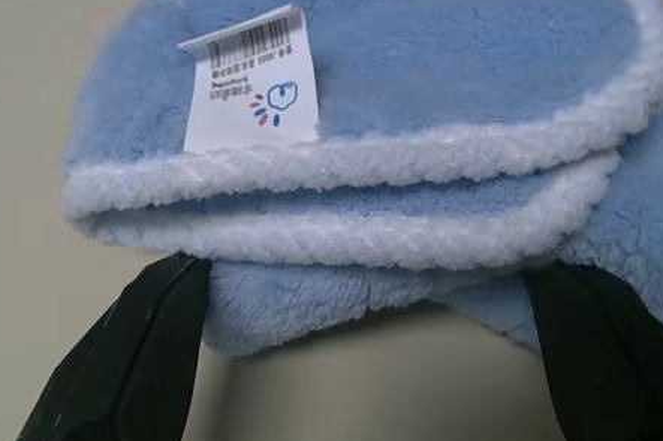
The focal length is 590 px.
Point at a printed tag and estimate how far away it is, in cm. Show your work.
Pixel: (250, 75)
Opposite edges: (195, 84), (313, 71)
Size in pixels = √((313 − 195)² + (84 − 71)²) = 119 px
True size ≈ 2.5 cm
Distance from the camera = focal length × true size / size in pixels = 590 × 2.5 / 119 = 12.4 cm
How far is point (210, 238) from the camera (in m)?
0.116
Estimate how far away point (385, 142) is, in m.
0.103
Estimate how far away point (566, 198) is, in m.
0.103
